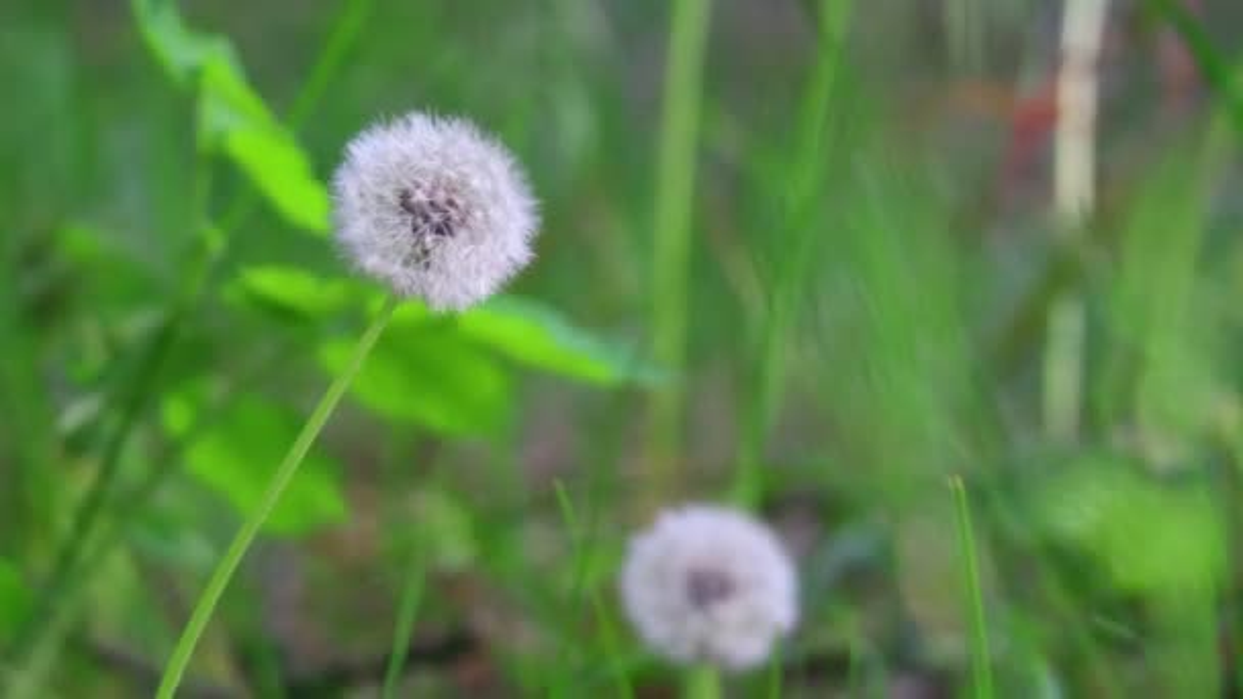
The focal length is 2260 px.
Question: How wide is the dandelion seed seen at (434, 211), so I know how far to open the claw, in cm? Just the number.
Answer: 4

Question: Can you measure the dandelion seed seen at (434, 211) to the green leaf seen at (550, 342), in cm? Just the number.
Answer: 11

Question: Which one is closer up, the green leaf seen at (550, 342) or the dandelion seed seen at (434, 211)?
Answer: dandelion seed

